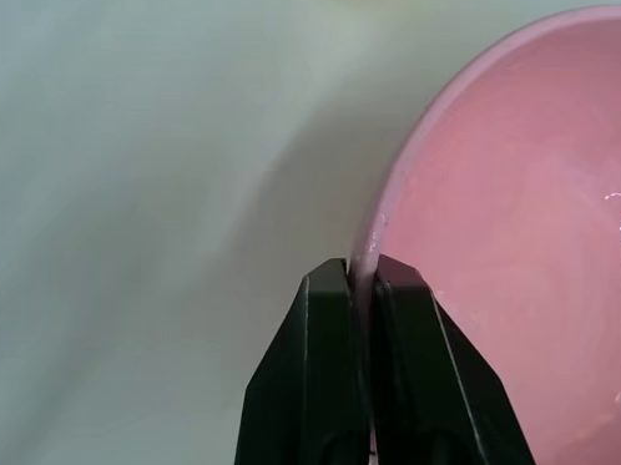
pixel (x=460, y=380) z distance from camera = 6 cm
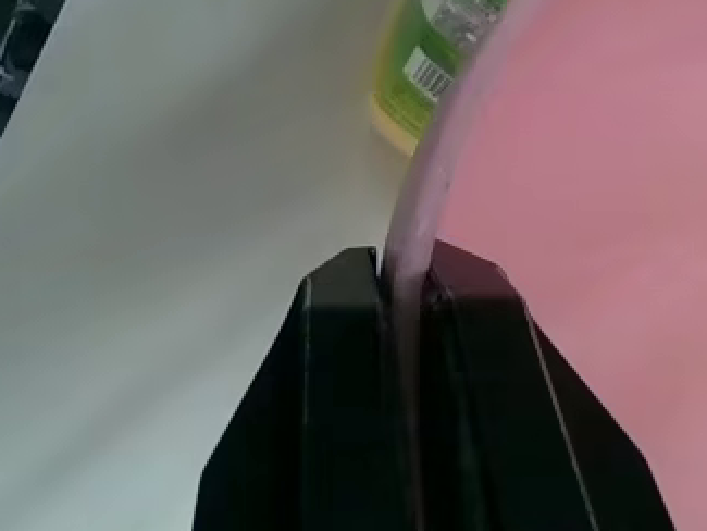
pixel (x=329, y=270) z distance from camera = 8 cm
